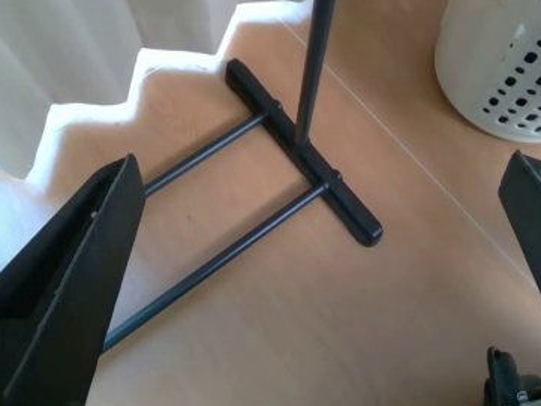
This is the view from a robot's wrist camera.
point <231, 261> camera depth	78.8 cm
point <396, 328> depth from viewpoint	75.6 cm
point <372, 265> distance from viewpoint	78.9 cm
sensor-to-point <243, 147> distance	85.6 cm
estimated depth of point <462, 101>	83.9 cm
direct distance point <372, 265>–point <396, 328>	10.4 cm
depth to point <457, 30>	76.3 cm
